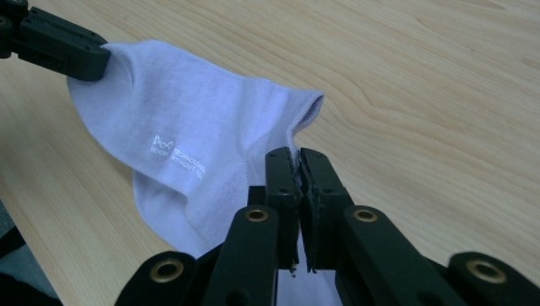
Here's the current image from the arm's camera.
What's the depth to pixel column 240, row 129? around 13.3 cm
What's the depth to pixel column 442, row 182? around 18.3 cm
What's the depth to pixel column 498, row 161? around 18.5 cm
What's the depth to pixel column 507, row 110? around 20.2 cm
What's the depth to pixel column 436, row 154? around 19.3 cm
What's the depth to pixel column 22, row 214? around 21.4 cm
